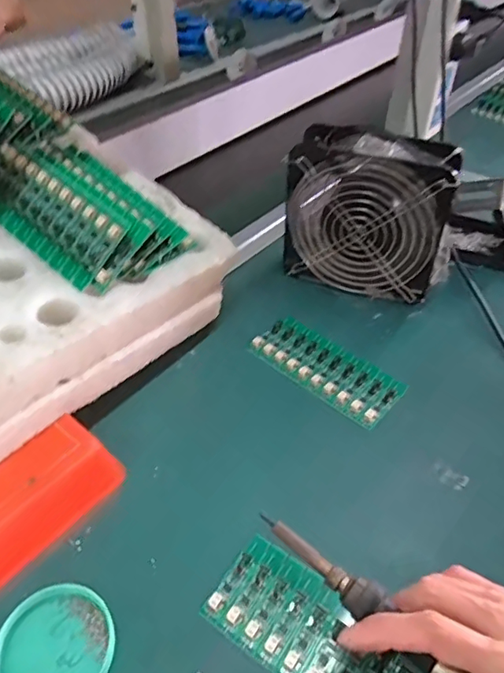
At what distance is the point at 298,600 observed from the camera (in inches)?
12.80

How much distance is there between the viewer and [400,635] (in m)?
0.26

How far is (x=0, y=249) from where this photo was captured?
406 mm

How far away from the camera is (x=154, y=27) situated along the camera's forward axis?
89.1 cm

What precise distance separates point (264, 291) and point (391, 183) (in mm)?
165

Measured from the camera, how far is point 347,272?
0.53 meters

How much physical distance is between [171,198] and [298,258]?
143 millimetres

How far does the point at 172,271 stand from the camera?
42.6 centimetres

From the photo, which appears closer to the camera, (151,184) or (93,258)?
(93,258)

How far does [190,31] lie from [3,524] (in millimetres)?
1156

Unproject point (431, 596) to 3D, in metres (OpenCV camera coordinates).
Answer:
(0.097, 0.140, 0.280)

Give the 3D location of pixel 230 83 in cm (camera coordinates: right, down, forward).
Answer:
(-4.1, -48.5, 99.7)

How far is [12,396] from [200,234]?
0.22m

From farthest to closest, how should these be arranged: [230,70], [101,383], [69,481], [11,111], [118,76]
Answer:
[230,70] > [118,76] > [11,111] > [101,383] > [69,481]

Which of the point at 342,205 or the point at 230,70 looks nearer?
the point at 342,205

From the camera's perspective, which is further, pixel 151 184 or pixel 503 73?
pixel 503 73

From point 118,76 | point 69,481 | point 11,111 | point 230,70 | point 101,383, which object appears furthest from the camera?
point 230,70

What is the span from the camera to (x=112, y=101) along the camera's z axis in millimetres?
949

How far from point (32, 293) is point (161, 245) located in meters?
0.10

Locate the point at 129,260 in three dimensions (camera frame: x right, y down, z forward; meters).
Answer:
(-0.096, -0.060, 0.409)

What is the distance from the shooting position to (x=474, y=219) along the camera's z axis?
0.61 m

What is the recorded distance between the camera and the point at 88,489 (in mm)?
361

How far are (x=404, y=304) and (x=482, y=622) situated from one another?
31.6 cm
